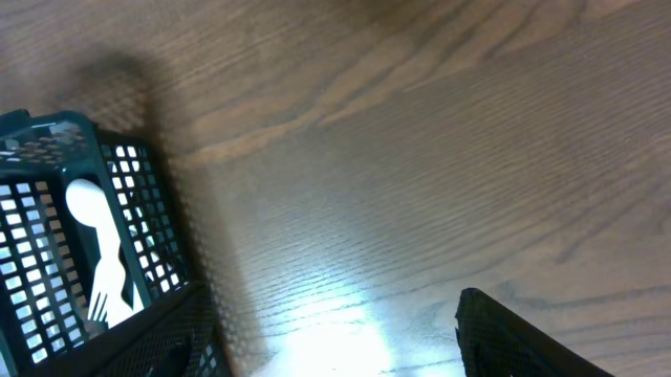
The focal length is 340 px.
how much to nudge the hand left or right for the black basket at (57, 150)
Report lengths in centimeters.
22.8 centimeters to the left.
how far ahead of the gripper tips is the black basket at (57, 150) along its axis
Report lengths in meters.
0.191 meters.
